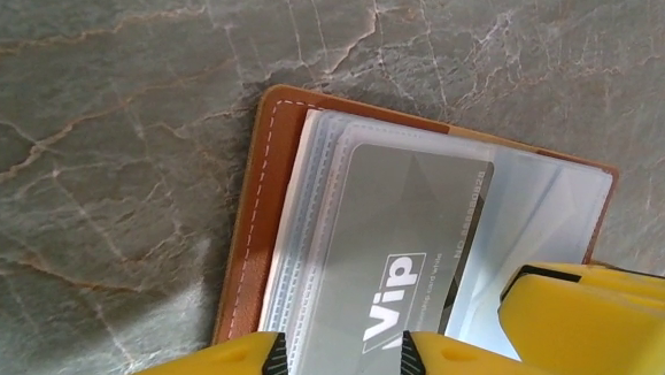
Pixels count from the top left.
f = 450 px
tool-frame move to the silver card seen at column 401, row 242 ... 1.5 centimetres right, 0.6 centimetres up and 3.2 centimetres forward
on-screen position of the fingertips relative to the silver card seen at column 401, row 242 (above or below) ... below
